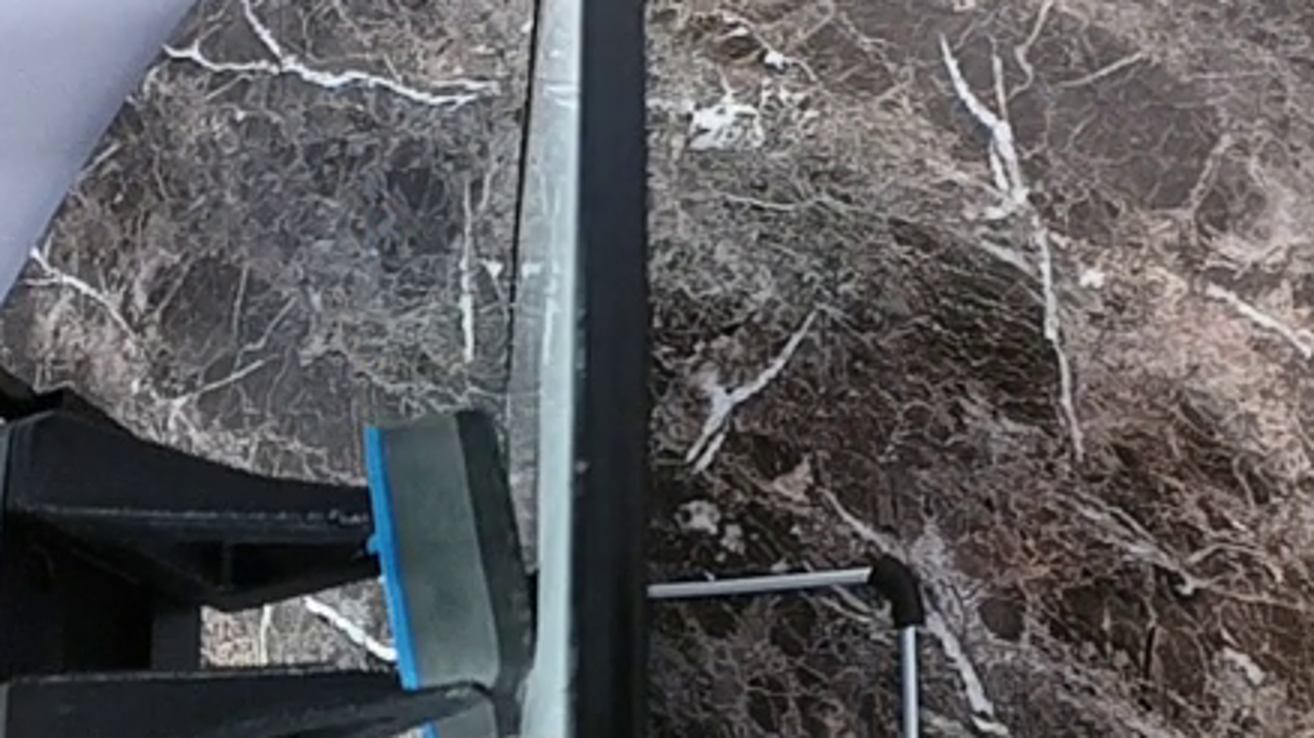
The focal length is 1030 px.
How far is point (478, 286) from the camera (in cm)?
42.7
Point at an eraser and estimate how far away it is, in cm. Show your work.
Pixel: (451, 544)
Opposite edges: (423, 419), (471, 684)
Size in the image = √((471 − 423)² + (684 − 419)²) = 269 px
True size ≈ 3.8 cm
Distance from the camera = focal length × true size ÷ size in the image = 1030 × 3.8 ÷ 269 = 14.6 cm
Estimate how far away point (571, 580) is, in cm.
7.4
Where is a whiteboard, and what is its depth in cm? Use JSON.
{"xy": [604, 208], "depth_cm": 8.0}
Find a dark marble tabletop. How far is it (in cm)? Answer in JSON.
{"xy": [1156, 358], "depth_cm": 29.9}
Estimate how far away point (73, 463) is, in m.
0.17
